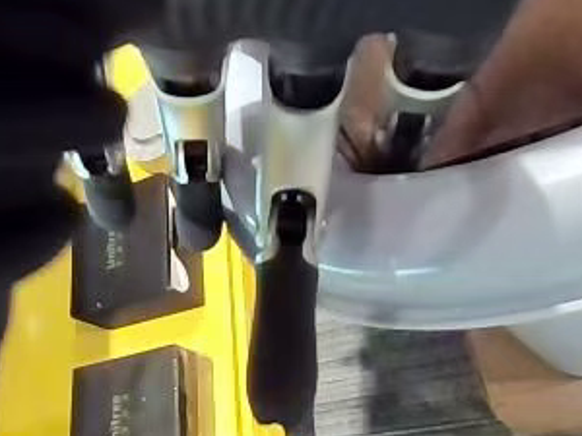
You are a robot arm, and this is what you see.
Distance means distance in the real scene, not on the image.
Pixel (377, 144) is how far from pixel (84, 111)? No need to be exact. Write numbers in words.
Nine centimetres
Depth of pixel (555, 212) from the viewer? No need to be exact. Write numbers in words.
Twelve centimetres
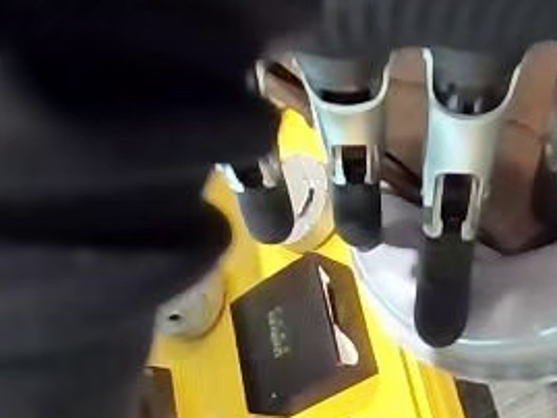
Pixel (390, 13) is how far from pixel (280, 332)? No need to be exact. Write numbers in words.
Forty-seven centimetres
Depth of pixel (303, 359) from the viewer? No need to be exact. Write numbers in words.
Fifty centimetres
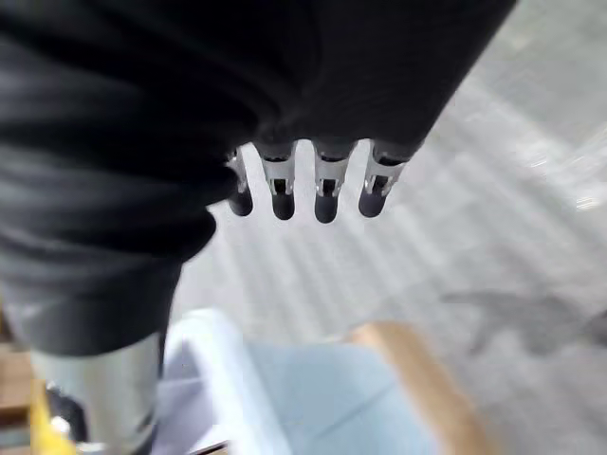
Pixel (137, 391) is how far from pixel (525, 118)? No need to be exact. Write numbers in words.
Sixty-eight centimetres
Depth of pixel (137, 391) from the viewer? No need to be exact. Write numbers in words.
Seven centimetres
